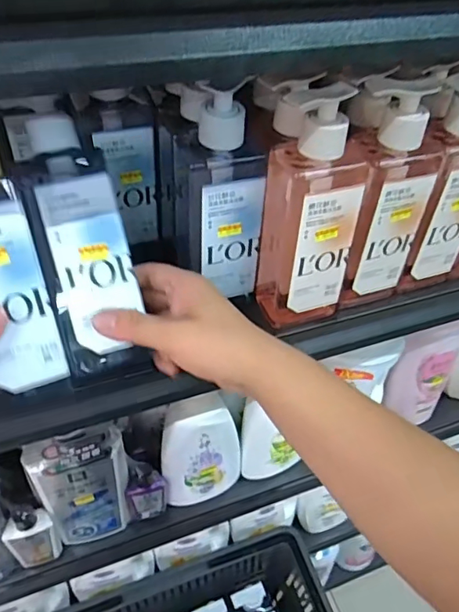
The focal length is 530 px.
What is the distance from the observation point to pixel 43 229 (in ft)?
1.30

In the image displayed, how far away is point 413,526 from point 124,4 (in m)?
0.36

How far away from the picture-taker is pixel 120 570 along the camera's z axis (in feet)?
2.86

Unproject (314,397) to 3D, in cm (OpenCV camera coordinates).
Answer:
(6.0, 6.5, 37.3)

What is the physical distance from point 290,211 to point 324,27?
0.462 ft

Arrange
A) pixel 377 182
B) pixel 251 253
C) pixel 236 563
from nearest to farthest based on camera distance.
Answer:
pixel 377 182 → pixel 251 253 → pixel 236 563

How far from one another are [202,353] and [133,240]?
0.22 meters

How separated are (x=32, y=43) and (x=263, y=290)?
302 millimetres

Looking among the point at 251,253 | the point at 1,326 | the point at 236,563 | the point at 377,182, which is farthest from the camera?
the point at 236,563

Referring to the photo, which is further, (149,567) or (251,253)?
(149,567)

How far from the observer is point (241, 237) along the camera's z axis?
463 mm

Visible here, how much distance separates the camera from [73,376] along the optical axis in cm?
41.7

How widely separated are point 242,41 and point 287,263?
19.8 centimetres

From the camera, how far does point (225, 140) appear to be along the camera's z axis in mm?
405

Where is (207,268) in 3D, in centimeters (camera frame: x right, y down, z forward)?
(-2.0, -3.4, 47.4)

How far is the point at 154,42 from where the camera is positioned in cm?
27.2

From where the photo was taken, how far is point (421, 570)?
0.36 m

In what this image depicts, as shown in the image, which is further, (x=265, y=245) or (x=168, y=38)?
(x=265, y=245)

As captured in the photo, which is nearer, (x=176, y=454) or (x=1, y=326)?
(x=1, y=326)

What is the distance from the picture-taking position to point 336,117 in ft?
1.26

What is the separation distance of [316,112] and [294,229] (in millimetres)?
90

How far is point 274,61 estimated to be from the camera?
0.45 meters

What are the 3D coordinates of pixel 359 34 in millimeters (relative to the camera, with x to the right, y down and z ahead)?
(78, -162, 307)
